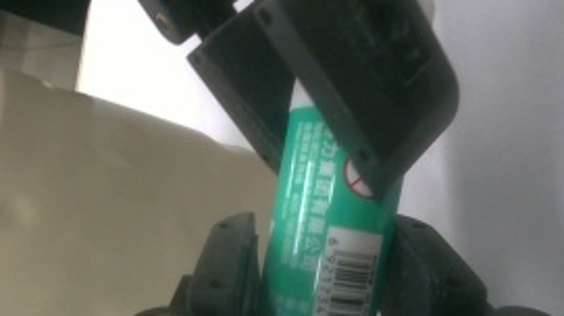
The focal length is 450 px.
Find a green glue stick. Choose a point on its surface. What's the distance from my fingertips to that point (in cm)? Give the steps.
Where the fingertips would meet: at (313, 252), depth ≈ 11.4 cm
Green glue stick: at (331, 221), depth ≈ 7.4 cm
Forward = object depth - fingertip depth = 7.4 - 11.4 = -4.0 cm
Right of the fingertips ≈ 0.0 cm
Down from the fingertips ≈ -0.8 cm
Straight-line distance = √(forward² + right² + down²) = √((-4.0)² + 0.0² + (-0.8)²) = 4.1 cm
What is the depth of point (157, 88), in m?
0.322
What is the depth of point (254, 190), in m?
0.161
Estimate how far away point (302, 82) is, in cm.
7.5
